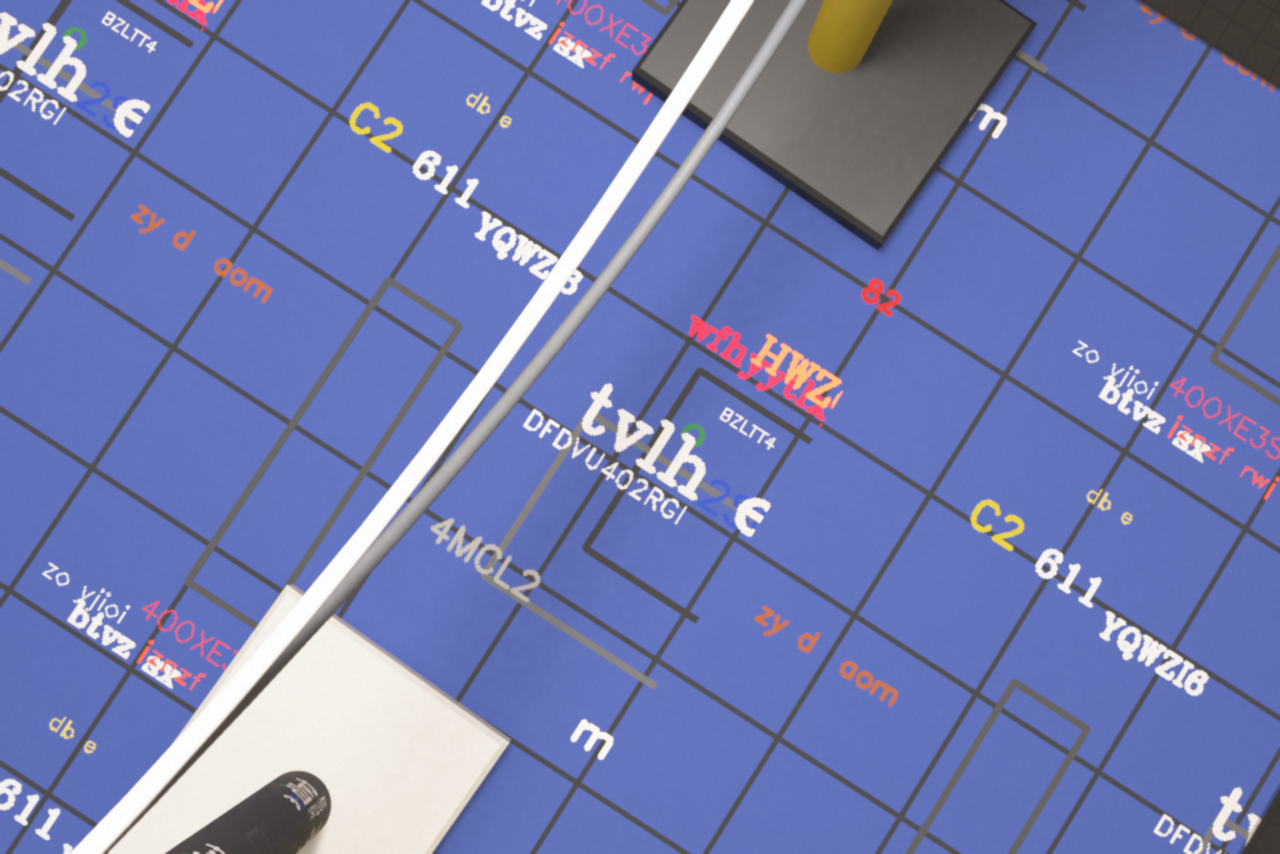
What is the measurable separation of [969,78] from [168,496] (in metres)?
0.316

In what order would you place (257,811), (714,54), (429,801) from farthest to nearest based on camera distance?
(429,801) → (257,811) → (714,54)

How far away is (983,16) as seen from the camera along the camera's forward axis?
579mm

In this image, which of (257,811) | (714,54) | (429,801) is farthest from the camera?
(429,801)

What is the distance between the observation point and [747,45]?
0.576 m

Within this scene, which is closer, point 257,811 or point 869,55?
point 257,811

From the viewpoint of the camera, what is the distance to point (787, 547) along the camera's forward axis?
577mm

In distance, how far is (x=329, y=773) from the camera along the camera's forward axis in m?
0.552

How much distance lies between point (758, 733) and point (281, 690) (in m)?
0.164

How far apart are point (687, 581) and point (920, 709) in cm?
9.3

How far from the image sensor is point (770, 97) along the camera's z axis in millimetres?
574

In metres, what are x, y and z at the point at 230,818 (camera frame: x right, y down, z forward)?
(-0.112, 0.107, 0.449)

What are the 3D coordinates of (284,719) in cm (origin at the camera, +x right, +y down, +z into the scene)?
(-11.9, 9.8, 55.3)

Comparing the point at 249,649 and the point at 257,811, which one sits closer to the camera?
the point at 257,811

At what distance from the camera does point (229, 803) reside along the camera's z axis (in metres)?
0.550

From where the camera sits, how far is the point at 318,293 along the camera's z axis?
0.580m

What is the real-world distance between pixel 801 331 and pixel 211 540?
0.719 ft

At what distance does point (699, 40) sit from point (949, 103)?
0.090 meters

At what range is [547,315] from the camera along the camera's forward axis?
58.1 centimetres

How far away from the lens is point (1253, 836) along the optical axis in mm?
1288

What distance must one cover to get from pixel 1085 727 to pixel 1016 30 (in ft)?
0.805

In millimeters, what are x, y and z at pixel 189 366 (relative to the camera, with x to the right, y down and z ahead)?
(-158, -21, 577)
